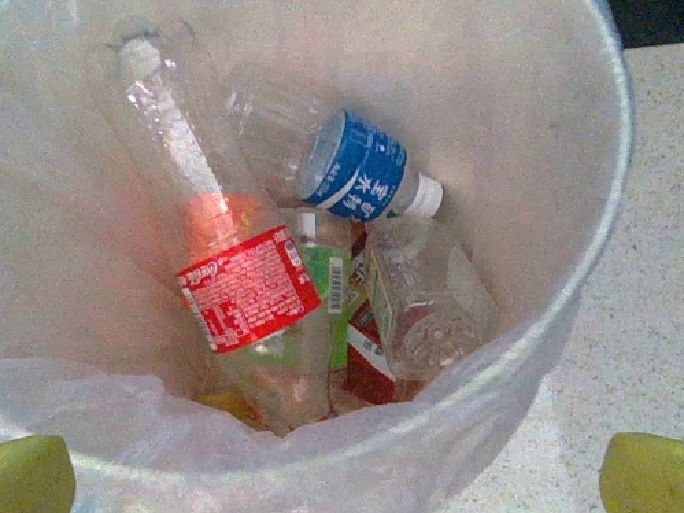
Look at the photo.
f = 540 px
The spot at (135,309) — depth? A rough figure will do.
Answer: 32 centimetres or so.
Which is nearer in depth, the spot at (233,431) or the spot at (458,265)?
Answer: Pretty sure it's the spot at (233,431).
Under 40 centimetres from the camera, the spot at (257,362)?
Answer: Yes.
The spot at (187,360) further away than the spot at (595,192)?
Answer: Yes.
